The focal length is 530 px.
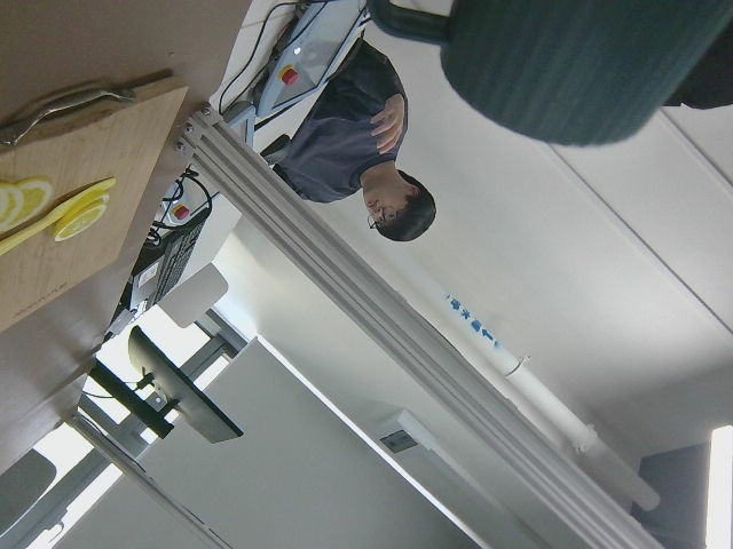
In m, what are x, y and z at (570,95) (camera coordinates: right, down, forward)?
(0.059, -0.053, 0.154)

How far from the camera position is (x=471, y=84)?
0.554ft

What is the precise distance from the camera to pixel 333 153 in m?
1.631

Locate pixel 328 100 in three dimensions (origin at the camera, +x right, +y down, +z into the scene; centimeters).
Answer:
(-11.2, -51.0, 152.6)

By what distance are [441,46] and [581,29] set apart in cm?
5.0

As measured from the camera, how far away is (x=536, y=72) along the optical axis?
0.502ft

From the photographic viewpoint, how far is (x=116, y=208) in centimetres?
59.2

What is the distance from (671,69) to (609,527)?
601 mm

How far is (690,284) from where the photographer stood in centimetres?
235.8

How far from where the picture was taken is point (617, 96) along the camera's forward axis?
0.153 metres

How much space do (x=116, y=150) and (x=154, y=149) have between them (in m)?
0.065

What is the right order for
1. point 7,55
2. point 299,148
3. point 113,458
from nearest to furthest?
point 7,55 → point 113,458 → point 299,148

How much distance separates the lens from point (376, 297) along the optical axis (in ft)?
1.912

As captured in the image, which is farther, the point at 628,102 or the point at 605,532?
the point at 605,532

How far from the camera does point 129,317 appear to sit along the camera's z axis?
1.346 metres

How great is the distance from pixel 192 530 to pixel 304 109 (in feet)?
3.798

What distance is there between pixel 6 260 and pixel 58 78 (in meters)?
0.199

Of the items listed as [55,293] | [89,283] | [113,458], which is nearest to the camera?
[55,293]

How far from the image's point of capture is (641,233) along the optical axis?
2345 mm

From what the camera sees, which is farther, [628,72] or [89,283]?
[89,283]

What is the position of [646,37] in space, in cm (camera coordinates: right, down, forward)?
(7.3, -6.3, 13.9)

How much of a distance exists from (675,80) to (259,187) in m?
0.480

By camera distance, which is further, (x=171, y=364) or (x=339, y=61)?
(x=339, y=61)
